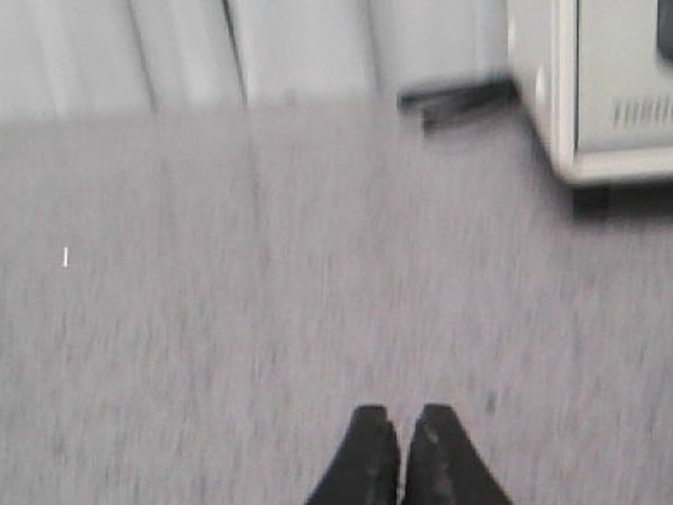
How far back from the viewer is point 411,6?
642 mm

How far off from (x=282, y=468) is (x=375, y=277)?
0.415 feet

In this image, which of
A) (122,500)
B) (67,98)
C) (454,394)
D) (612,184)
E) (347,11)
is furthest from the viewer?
(67,98)

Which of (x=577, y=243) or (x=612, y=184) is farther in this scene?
(x=612, y=184)

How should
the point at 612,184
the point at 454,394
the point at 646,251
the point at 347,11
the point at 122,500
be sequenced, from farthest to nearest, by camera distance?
1. the point at 347,11
2. the point at 612,184
3. the point at 646,251
4. the point at 454,394
5. the point at 122,500

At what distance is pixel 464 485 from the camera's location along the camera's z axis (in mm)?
90

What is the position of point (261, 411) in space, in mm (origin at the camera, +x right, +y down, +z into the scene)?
(-25, 54, 291)

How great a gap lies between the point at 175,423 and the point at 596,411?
0.457 feet

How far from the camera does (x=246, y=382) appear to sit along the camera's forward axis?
1.014 feet

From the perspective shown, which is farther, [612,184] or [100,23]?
[100,23]

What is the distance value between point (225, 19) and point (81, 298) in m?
0.325

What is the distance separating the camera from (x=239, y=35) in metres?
0.651

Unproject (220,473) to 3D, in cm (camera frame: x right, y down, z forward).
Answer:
(-3.5, 6.7, 26.5)

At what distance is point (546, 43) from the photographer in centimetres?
37.7

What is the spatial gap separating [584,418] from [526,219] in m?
0.160

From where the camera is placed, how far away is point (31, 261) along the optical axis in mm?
434

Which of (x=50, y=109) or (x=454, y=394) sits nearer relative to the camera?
(x=454, y=394)

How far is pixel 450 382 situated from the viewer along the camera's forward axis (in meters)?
0.292

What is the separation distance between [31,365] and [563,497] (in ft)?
0.693

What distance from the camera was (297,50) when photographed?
0.651 meters

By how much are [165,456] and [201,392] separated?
0.034 m

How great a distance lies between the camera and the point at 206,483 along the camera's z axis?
0.262 metres

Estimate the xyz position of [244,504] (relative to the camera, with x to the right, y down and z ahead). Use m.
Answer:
(-0.026, 0.073, 0.251)
